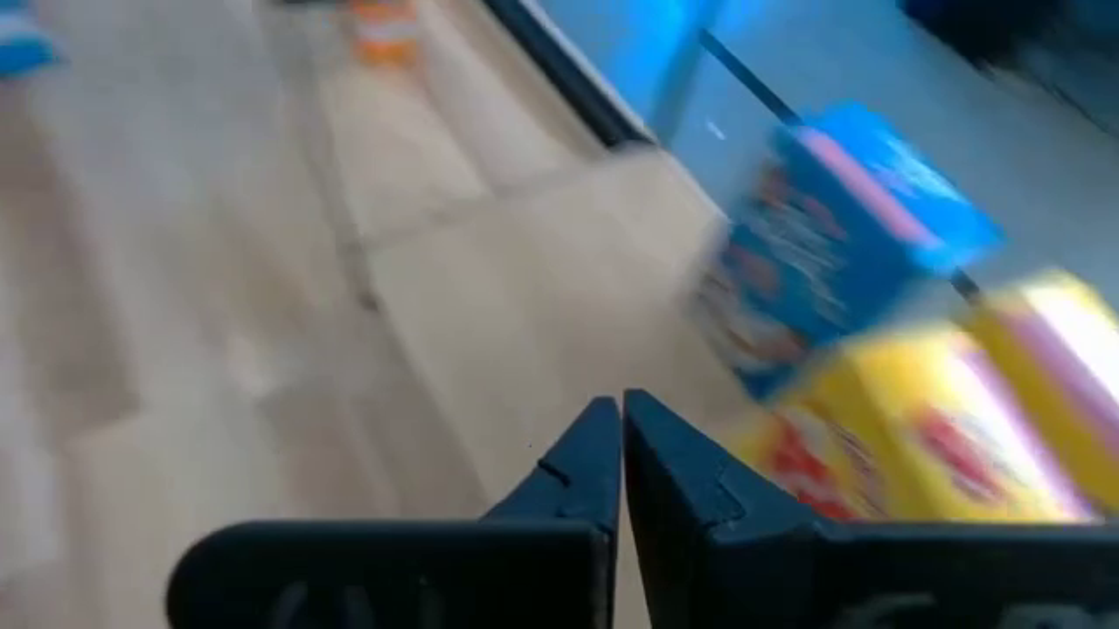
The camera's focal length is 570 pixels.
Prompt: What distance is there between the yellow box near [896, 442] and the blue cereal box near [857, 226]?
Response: 8.0 cm

